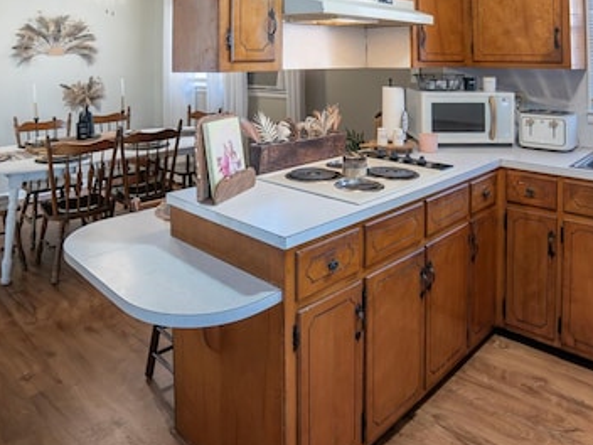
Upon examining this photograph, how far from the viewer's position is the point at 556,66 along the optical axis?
9.49ft

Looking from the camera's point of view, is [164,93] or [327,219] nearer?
[327,219]

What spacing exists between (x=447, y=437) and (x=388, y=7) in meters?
1.88

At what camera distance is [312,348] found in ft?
5.49

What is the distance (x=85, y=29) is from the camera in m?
6.02

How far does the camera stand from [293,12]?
2.14m

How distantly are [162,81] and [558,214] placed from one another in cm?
520

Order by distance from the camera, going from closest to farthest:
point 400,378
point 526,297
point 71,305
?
point 400,378, point 526,297, point 71,305

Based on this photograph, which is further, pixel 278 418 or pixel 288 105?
pixel 288 105

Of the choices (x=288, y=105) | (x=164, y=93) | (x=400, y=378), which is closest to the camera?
(x=400, y=378)

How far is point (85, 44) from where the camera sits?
19.9 feet

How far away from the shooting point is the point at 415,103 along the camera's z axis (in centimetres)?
305

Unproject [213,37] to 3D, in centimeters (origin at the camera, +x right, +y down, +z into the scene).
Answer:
(-32, -70, 196)

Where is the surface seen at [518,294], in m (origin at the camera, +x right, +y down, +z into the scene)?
(1.14, 0.36, 2.81)

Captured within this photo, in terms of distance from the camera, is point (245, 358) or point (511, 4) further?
point (511, 4)

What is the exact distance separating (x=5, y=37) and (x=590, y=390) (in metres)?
5.99

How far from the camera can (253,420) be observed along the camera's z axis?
68.2 inches

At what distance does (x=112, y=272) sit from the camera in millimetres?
1547

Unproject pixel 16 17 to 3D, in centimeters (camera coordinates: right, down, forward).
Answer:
(-302, -220, 549)

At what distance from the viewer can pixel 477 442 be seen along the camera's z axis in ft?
6.96

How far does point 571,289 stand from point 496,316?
16.6 inches

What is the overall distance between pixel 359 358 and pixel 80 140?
10.6 feet

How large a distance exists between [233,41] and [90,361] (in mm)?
1756
